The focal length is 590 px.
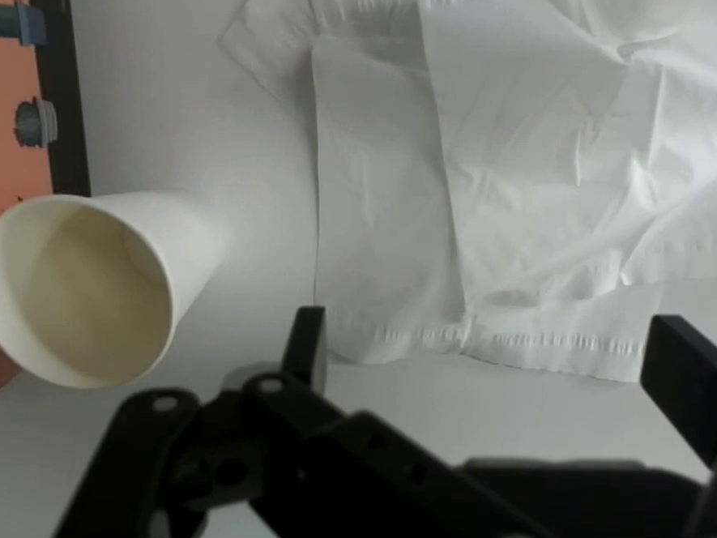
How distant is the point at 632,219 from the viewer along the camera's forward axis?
322mm

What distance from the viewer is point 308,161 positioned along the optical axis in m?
0.338

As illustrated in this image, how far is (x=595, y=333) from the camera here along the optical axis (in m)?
0.342

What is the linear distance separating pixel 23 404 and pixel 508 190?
1.146 ft

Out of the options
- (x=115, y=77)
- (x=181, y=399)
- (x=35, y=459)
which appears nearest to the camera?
(x=181, y=399)

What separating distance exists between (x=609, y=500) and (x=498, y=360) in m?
0.275

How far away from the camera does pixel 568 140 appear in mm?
308

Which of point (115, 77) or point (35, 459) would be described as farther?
point (35, 459)

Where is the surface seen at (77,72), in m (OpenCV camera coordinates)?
(-0.158, -0.111, 0.340)

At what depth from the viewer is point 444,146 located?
0.320 metres

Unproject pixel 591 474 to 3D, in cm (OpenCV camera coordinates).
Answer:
(3.7, 3.3, 9.4)

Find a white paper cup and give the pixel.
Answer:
[83,295]

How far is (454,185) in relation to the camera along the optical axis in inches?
12.84

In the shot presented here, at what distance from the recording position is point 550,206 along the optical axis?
1.046 ft

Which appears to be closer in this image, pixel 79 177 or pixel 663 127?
pixel 663 127

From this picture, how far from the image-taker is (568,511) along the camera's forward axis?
0.086 m

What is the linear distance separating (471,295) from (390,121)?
110 millimetres

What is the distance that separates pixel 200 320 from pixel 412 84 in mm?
193
